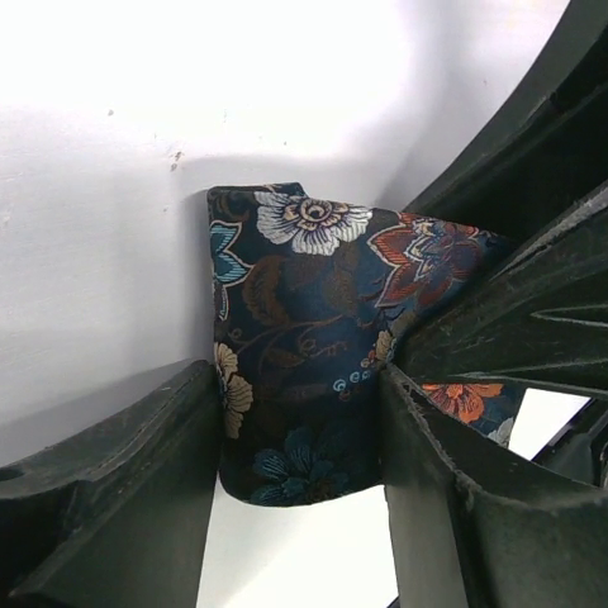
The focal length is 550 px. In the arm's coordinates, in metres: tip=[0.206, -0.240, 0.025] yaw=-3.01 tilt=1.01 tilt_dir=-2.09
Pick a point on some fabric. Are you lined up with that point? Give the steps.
Fabric: at (335, 271)
Going straight down, the gripper lands at: (296, 371)
Error right in the picture ≈ -0.005 m, ignoring height (the point only appears right of the landing spot because of the viewpoint)
Error up in the picture ≈ 0.029 m
Picture right, in the arm's axes = (cos(yaw), sin(yaw)) = (cos(-3.01), sin(-3.01)) = (-0.991, -0.131)
Picture up, in the arm's axes = (-sin(yaw), cos(yaw)) = (0.131, -0.991)
Move = error right × picture right + error up × picture up = -0.005 × (-0.991, -0.131) + 0.029 × (0.131, -0.991) = (0.009, -0.028) m
New position = tip + move = (0.206, -0.240) + (0.009, -0.028) = (0.215, -0.268) m
Distance to move = √(0.009² + (-0.028)²) = 0.029 m
Lined up (within 0.02 m)? 0.029 ≥ 0.02, so no
